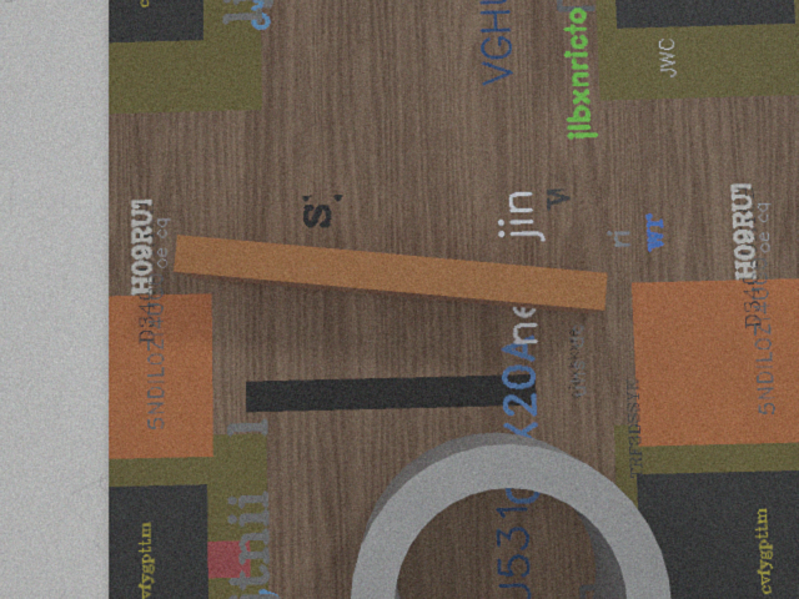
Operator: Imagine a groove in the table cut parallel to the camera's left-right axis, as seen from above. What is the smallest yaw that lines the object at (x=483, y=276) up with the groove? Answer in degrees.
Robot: roughly 5 degrees
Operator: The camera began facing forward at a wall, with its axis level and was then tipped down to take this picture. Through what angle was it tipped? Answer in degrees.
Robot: roughly 86 degrees
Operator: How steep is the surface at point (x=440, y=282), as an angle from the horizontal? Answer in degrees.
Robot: roughly 0 degrees
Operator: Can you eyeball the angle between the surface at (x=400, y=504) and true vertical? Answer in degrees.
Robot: roughly 90 degrees
